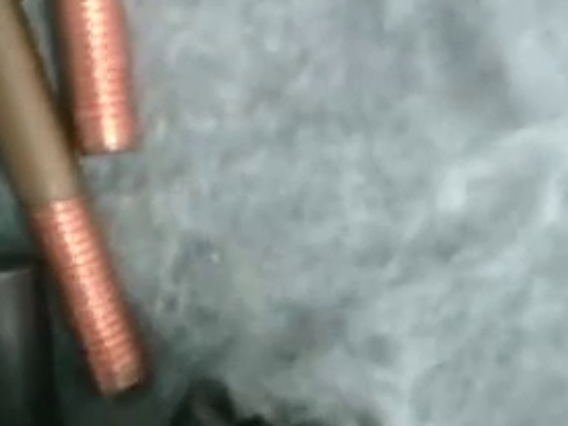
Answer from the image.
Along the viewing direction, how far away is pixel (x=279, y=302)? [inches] ~5 in
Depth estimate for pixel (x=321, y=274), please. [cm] ~12 cm
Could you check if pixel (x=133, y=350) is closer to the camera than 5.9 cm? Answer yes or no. no
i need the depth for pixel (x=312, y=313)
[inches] ~5 in
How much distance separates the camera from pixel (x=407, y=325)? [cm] ~12 cm
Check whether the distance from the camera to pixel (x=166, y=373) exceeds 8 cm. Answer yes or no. yes
